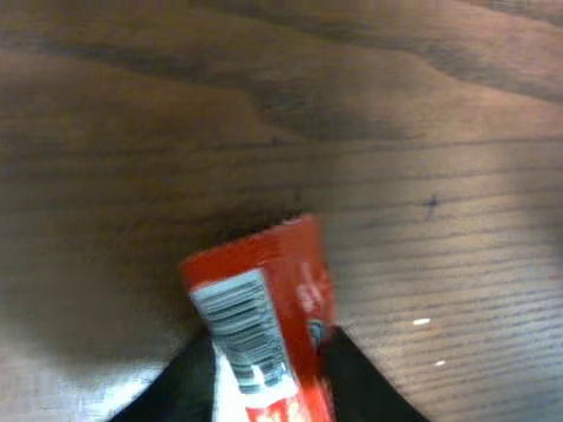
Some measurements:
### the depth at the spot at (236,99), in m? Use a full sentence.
The depth of the spot at (236,99) is 0.082m.

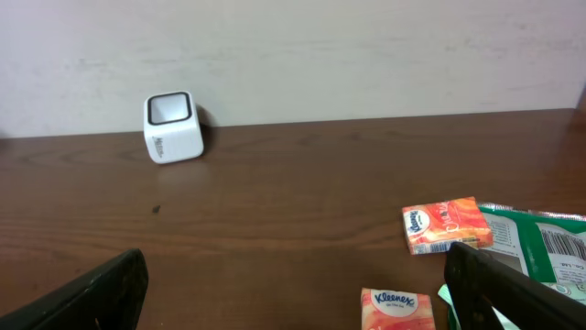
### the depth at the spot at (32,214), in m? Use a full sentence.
The depth of the spot at (32,214) is 0.405m.

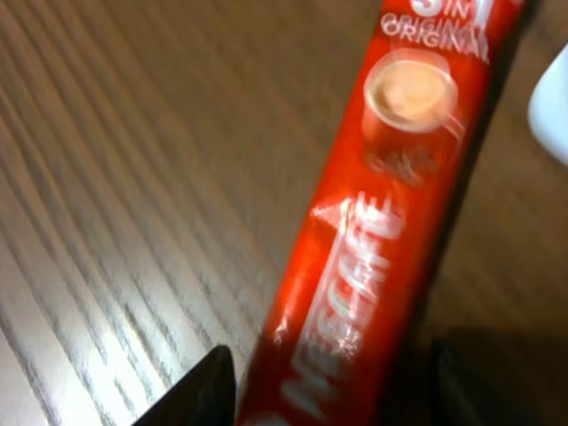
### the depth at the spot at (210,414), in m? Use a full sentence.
The depth of the spot at (210,414) is 0.077m.

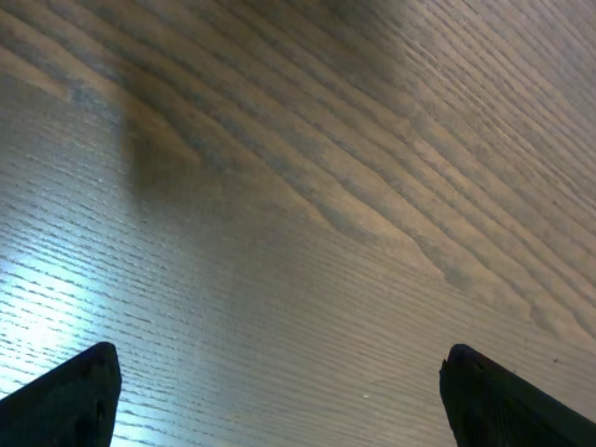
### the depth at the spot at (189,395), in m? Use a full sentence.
The depth of the spot at (189,395) is 0.208m.

